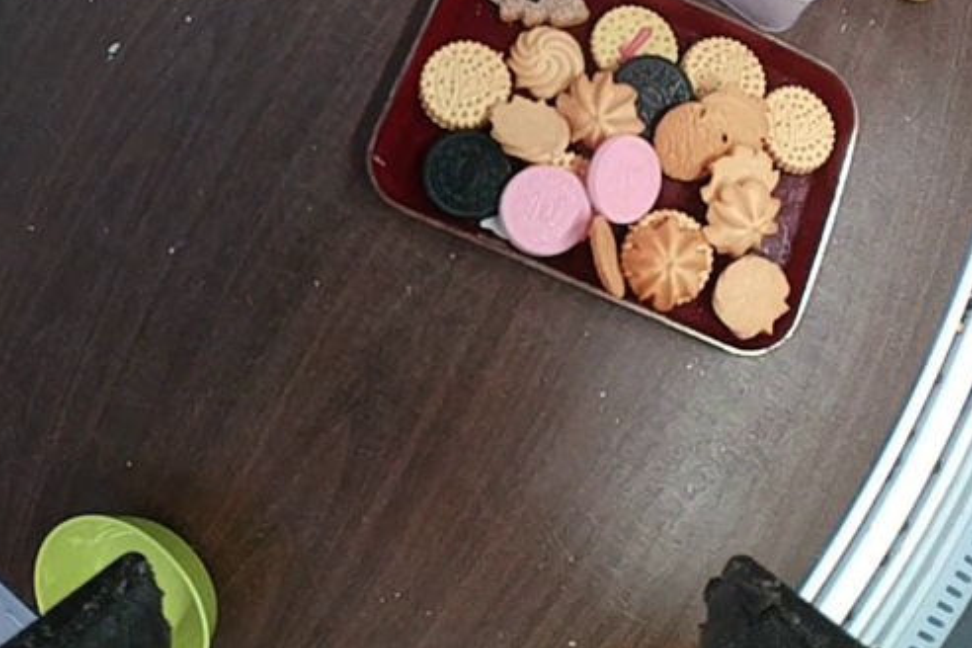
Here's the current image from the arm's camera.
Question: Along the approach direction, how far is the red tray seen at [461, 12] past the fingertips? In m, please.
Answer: 0.313m

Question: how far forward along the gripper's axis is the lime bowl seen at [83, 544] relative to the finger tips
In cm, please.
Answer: 16.3cm

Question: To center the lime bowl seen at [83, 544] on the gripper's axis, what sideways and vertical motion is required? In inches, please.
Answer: 7.9in to the left / 7.7in down

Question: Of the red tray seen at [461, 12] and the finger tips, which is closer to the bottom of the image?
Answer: the finger tips

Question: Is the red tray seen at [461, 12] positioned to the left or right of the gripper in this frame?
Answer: right

